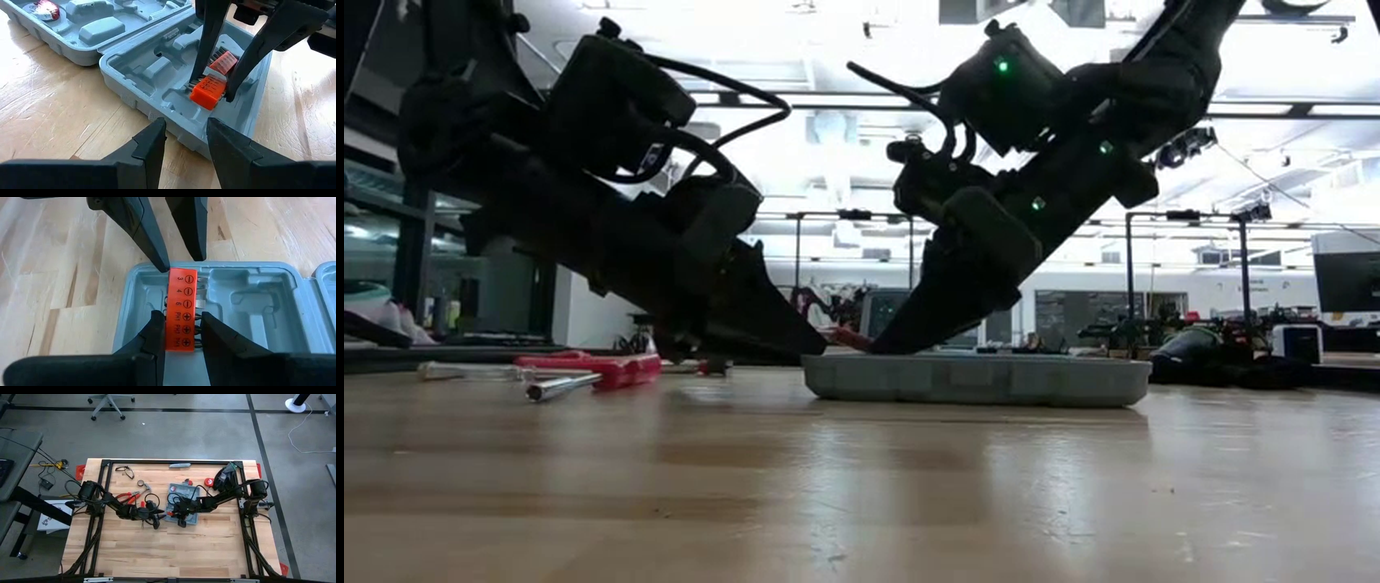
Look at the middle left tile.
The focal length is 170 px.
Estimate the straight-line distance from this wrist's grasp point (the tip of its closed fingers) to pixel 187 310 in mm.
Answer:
7

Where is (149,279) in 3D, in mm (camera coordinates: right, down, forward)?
(-16, -10, 147)

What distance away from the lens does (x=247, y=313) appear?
131mm

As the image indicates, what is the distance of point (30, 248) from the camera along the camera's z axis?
188 millimetres

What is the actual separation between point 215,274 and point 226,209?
9.3cm

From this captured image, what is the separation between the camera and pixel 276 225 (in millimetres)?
171

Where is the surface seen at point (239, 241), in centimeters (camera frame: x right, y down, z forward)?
(7.0, -5.0, 16.7)

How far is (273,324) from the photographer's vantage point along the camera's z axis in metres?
0.125

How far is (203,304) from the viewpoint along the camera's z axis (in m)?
0.119

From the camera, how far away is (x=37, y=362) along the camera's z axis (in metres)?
0.034

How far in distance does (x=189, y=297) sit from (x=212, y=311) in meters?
0.033

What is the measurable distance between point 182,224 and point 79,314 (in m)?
0.118

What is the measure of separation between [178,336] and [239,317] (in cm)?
5.5

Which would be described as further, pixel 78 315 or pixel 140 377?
pixel 78 315

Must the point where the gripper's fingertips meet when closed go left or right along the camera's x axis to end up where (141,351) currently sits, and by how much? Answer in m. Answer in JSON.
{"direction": "left", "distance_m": 0.020}

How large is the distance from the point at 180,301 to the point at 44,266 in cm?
15.3

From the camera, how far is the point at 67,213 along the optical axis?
0.208 m

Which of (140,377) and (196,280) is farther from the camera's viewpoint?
(196,280)

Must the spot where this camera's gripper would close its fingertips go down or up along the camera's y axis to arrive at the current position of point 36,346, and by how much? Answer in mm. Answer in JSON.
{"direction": "down", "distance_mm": 26}

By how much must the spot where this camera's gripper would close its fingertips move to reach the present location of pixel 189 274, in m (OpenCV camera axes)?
(0.004, -0.030, 0.004)

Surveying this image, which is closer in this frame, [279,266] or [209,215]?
[279,266]

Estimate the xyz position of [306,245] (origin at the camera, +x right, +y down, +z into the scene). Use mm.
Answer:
(130, -43, 158)

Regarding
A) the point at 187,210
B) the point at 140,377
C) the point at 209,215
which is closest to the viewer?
the point at 140,377

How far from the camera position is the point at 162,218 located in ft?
0.617

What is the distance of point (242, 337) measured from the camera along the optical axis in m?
0.073

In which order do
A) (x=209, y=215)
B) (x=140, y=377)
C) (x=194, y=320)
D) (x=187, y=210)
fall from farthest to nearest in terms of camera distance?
(x=209, y=215) → (x=187, y=210) → (x=194, y=320) → (x=140, y=377)

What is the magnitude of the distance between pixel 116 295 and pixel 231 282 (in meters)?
0.100
